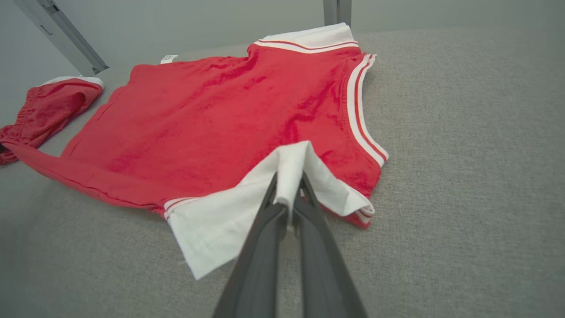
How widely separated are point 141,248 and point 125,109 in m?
0.241

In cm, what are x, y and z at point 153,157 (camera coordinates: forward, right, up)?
(25.8, -15.4, 0.1)

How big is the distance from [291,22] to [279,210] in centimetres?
70.9

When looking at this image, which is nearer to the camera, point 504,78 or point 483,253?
point 483,253

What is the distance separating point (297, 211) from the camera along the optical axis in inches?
3.07

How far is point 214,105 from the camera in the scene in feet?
0.934

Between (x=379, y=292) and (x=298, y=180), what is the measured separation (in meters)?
0.115

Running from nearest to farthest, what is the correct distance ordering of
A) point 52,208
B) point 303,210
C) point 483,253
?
point 303,210 → point 483,253 → point 52,208

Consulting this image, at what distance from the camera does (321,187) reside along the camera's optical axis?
0.121 m

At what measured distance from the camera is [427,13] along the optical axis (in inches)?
21.61

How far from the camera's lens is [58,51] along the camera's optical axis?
0.745m

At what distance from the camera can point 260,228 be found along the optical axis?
0.232 ft

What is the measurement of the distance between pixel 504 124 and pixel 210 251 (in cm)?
27.2

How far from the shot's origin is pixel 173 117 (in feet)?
0.940

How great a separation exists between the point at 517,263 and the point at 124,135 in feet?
1.380

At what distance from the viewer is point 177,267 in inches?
7.38

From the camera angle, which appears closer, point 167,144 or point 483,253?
point 483,253

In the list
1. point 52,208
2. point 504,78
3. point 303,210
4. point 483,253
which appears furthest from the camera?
point 52,208

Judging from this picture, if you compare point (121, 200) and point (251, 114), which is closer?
point (121, 200)

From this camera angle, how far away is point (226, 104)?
280mm

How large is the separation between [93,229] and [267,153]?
0.209m

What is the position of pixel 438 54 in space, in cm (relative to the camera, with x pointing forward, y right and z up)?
(28.0, 20.5, 13.7)

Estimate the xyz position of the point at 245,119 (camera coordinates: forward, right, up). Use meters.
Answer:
(0.256, -0.044, 0.045)
